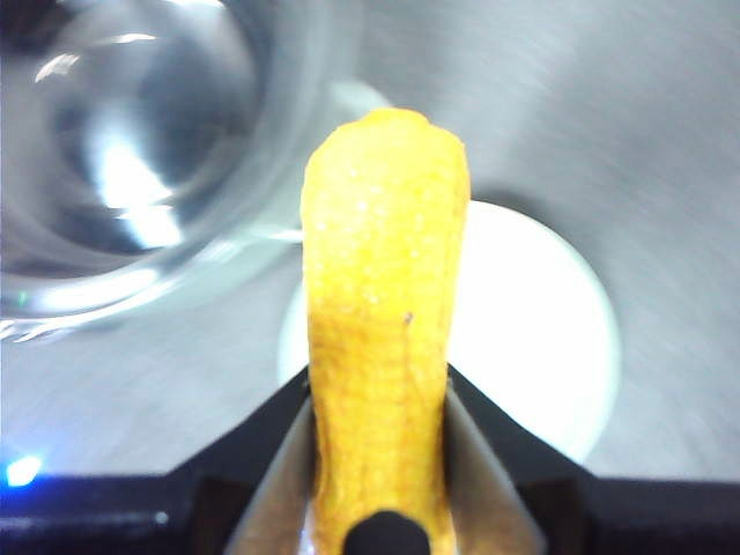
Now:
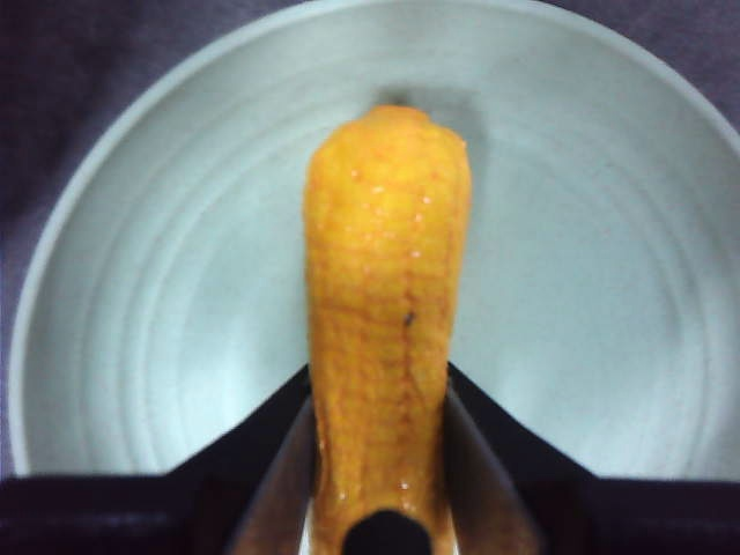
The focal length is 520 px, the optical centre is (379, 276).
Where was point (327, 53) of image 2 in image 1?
hidden
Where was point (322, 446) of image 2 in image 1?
moved
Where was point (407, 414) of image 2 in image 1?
moved
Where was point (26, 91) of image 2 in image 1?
hidden
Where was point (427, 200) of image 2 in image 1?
moved
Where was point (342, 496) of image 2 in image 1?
moved
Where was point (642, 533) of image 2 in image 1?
on the gripper
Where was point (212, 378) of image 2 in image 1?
hidden
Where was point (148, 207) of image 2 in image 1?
hidden
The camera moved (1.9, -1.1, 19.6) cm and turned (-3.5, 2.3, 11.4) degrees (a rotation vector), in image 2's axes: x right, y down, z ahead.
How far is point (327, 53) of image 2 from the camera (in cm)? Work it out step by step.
Same point in image 1: hidden, so can't triangulate
Depth ≈ 12.3 cm
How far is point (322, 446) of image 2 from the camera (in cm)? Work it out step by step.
Same point in image 1: it moved, so can't triangulate
Depth ≈ 11.1 cm
